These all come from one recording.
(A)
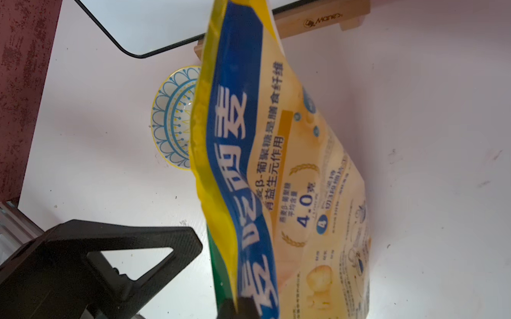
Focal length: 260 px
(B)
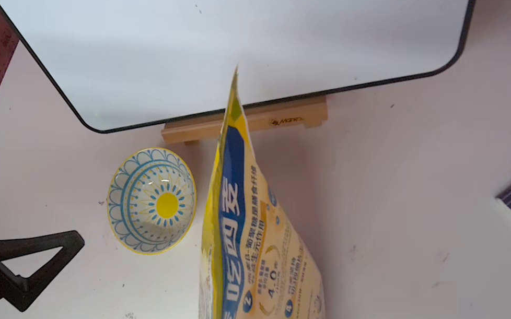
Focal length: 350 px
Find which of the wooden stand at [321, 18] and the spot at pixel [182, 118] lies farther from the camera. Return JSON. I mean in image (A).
{"answer": "spot at pixel [182, 118]"}
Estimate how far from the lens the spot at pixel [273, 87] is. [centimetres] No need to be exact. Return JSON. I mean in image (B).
{"answer_cm": 39}
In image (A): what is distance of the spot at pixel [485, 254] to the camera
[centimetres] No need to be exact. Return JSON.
{"answer_cm": 27}
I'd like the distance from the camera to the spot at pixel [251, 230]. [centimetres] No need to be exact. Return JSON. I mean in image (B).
{"answer_cm": 22}
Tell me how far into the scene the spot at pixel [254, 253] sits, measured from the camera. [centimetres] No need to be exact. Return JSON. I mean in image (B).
{"answer_cm": 22}
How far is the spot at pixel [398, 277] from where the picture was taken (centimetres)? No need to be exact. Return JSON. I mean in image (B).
{"answer_cm": 39}
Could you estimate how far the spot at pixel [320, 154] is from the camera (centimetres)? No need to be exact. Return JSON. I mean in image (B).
{"answer_cm": 43}
